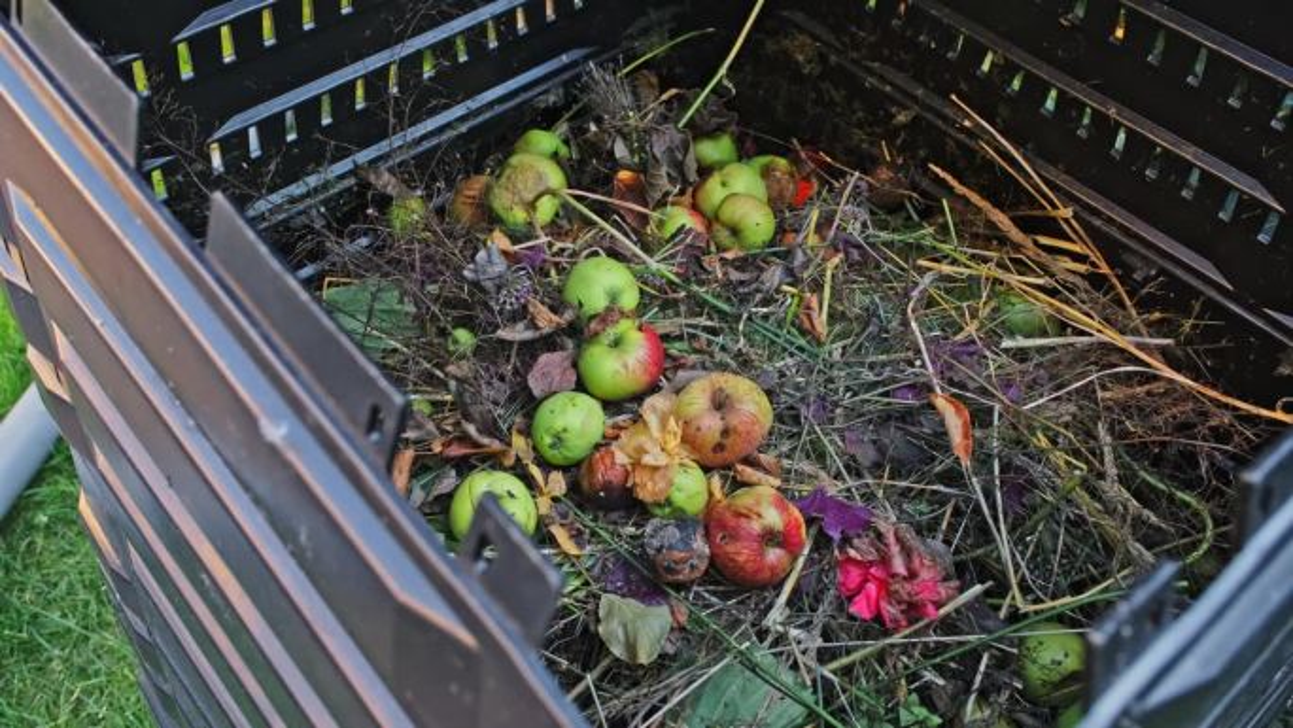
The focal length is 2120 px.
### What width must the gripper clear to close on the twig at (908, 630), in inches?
0.2 in

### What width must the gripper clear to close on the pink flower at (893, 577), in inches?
3.4 in

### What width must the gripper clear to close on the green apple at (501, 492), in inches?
2.3 in

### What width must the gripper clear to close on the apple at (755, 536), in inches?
2.8 in

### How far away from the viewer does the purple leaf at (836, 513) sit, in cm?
156.3 cm

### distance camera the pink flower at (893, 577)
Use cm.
153.1 cm

